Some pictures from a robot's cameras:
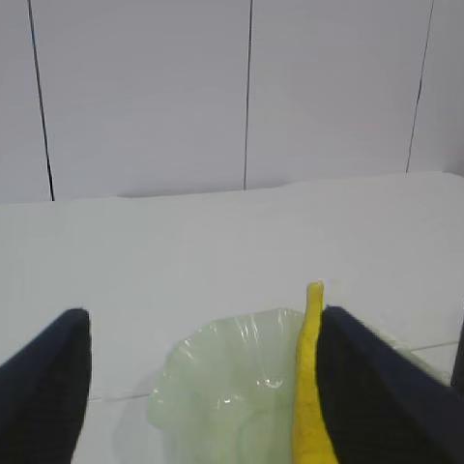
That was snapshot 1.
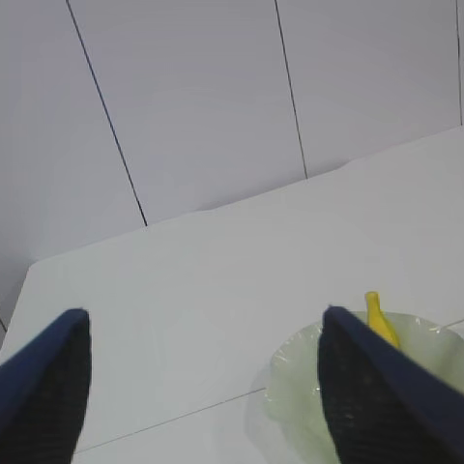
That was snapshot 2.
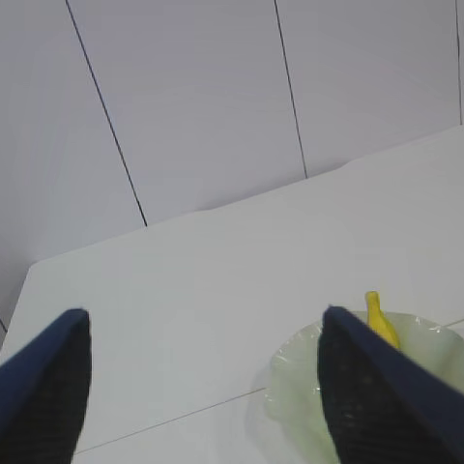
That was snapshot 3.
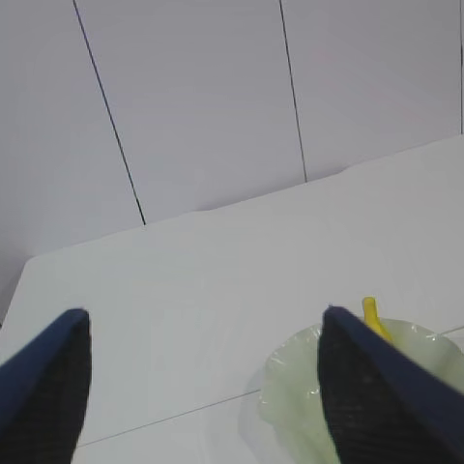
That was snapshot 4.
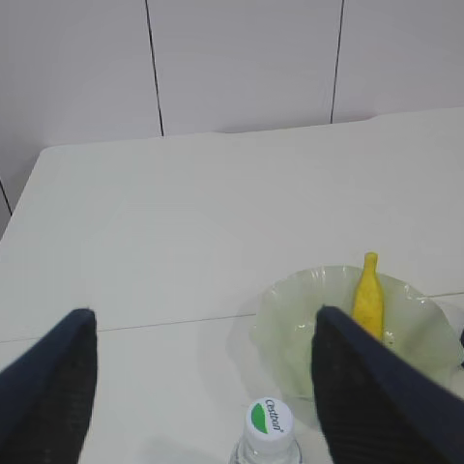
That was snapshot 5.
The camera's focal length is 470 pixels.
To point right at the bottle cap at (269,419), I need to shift 4 cm to the right and 16 cm down.
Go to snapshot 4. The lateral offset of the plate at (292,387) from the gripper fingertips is 10 cm to the right.
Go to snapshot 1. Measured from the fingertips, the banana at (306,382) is 29 cm away.
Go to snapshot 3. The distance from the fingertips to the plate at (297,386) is 44 cm.
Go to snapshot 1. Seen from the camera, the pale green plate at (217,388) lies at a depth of 38 cm.
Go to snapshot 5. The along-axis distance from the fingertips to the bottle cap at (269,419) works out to 14 cm.
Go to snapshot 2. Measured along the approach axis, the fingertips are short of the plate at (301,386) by 32 cm.
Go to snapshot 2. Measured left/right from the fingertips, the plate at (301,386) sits 11 cm to the right.
